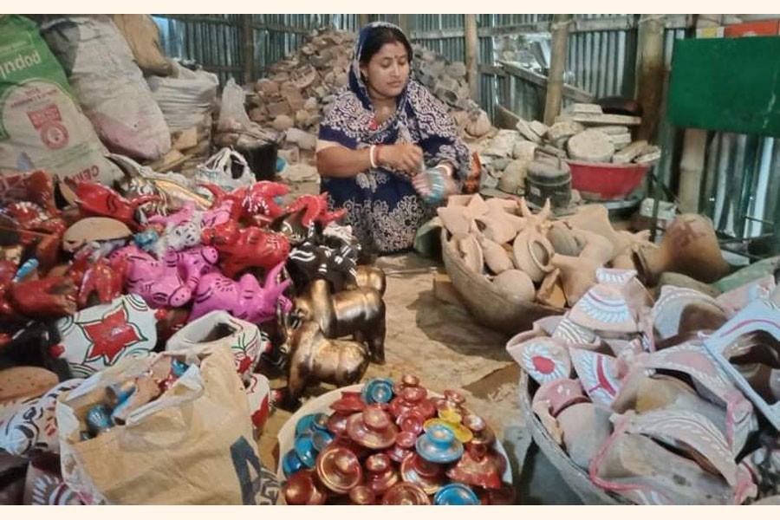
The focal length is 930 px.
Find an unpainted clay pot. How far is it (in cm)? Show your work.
Pixel: (684, 252)
Edges: (634, 262), (718, 245)
Size in pixels = √((718 - 634)² + (262 - 245)²) = 86 px
Physical size ≈ 25.7 cm
Depth = focal length × physical size / size in pixels = 930 × 25.7 / 86 = 277.9 cm
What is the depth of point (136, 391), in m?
1.860
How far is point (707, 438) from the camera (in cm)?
174.2
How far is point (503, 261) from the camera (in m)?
2.779
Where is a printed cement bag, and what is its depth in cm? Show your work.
Pixel: (167, 440)
Edges: (60, 440), (254, 442)
Size in pixels = √((254 - 60)² + (442 - 440)²) = 194 px
Physical size ≈ 37.1 cm
Depth = focal length × physical size / size in pixels = 930 × 37.1 / 194 = 177.9 cm
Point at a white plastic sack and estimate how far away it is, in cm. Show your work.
Pixel: (109, 84)
Edges: (66, 18), (156, 159)
Size in pixels = √((156 - 66)² + (159 - 18)²) = 167 px
Physical size ≈ 66.8 cm
Depth = focal length × physical size / size in pixels = 930 × 66.8 / 167 = 372.0 cm
